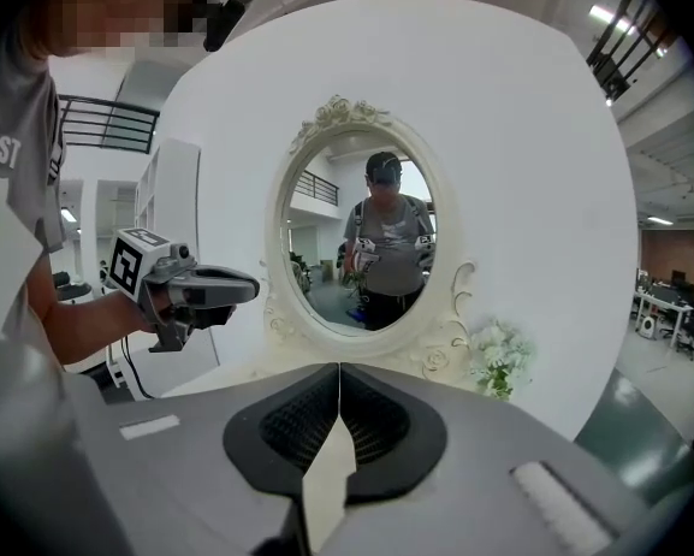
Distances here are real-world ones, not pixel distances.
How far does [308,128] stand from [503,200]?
0.54 m

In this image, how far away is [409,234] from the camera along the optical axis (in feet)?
1.33

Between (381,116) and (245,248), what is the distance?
63.8 cm

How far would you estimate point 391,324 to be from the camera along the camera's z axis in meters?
0.46

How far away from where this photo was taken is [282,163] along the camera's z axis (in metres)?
0.50

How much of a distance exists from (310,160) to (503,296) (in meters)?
0.61

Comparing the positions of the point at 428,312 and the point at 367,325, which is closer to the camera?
the point at 428,312

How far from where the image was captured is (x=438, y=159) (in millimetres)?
328

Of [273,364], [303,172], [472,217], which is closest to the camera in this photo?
[472,217]

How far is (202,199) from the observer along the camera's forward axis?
81.2cm

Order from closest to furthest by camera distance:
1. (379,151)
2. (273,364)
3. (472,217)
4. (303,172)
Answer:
(472,217) → (379,151) → (303,172) → (273,364)

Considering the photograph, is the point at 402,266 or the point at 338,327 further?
the point at 338,327

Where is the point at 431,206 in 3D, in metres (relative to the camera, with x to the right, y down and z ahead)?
(0.188, -0.158, 0.368)

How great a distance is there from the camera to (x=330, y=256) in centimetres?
51.1

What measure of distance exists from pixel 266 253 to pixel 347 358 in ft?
1.41

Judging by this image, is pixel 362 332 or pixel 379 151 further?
pixel 362 332

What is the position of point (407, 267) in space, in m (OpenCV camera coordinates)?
(0.143, -0.024, 0.421)

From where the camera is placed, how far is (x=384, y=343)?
460 mm

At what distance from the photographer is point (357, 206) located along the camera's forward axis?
1.467 ft

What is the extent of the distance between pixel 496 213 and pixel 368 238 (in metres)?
0.30

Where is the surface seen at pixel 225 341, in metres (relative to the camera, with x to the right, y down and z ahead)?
(-0.700, 0.373, 0.905)

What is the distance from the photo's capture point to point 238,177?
0.62 metres

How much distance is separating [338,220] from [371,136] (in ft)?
0.78
